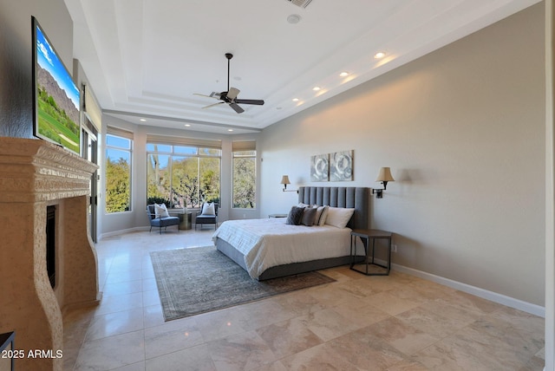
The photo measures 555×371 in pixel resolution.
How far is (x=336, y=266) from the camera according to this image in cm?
432

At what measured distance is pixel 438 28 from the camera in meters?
3.22

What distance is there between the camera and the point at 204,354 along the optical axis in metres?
2.05

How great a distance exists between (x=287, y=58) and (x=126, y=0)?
2334mm

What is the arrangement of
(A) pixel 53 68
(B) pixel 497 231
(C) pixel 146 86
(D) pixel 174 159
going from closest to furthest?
1. (A) pixel 53 68
2. (B) pixel 497 231
3. (C) pixel 146 86
4. (D) pixel 174 159

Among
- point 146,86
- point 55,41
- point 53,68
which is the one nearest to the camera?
point 53,68

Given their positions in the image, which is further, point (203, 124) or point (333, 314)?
point (203, 124)

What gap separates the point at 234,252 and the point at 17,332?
10.3 ft

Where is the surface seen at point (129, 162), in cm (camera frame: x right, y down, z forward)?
(-423, -66, 739)

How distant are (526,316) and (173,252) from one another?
5.17 m

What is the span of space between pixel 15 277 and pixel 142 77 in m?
4.55

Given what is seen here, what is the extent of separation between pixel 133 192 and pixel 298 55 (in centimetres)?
600

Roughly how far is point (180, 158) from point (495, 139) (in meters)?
7.70

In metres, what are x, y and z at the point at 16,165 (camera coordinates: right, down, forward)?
(-1.31, -0.10, 1.30)

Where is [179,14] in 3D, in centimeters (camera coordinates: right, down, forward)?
(-122, -214, 323)

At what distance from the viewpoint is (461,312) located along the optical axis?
2770 millimetres

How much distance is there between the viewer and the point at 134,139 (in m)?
7.46

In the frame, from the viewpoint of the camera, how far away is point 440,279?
11.7ft

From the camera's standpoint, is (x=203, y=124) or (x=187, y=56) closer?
(x=187, y=56)

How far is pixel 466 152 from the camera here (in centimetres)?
332

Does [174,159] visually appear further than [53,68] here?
Yes

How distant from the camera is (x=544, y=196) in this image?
267 centimetres

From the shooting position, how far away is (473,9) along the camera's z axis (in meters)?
2.89
